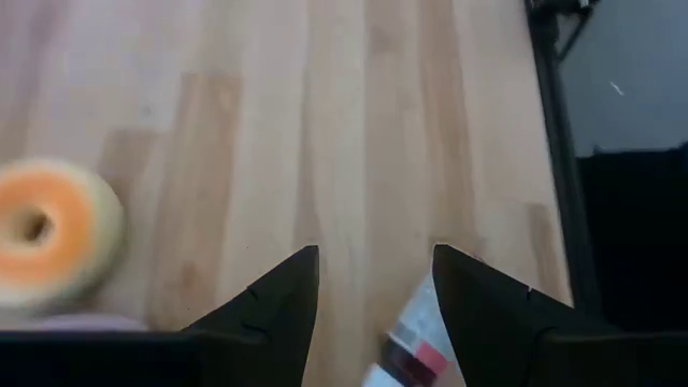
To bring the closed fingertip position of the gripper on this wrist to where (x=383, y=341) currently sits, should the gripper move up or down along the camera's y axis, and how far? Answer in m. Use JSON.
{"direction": "down", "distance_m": 0.069}

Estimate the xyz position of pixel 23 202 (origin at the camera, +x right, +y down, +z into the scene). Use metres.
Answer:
(-0.173, 0.003, 0.184)

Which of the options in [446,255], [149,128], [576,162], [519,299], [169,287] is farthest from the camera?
[576,162]

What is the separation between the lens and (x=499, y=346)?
0.069m

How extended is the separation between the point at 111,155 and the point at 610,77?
1.232 feet

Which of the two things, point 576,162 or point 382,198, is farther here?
point 576,162

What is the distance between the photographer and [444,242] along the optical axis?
0.756ft

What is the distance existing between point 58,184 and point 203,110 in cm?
9.4

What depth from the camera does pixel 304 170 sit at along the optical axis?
0.234 m

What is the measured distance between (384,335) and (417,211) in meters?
0.082

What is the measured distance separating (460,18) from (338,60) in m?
0.108

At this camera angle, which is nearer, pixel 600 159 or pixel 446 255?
pixel 446 255

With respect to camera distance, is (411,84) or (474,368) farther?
(411,84)

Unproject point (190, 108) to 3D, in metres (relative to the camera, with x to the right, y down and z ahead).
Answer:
(-0.108, -0.061, 0.239)

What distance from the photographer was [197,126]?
23.6 cm

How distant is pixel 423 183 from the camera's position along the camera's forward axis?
23.9cm

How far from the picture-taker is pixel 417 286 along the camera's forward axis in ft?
0.728

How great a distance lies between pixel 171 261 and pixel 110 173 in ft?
0.236

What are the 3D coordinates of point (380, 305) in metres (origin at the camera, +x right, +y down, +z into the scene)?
(0.021, 0.068, 0.216)

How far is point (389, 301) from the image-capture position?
21.8cm

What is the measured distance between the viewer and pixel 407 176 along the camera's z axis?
0.240 m

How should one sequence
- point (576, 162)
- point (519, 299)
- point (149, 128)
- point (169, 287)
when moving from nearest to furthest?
point (519, 299), point (169, 287), point (149, 128), point (576, 162)

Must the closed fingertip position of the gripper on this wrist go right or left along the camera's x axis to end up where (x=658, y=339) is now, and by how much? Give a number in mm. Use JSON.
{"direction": "right", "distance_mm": 24}

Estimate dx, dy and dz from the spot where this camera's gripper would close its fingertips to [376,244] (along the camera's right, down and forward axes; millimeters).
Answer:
(9, 12, 116)

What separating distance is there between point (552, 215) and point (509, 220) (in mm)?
33

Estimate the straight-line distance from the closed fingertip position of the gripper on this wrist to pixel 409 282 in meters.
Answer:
0.121

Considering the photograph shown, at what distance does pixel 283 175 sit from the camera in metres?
0.232
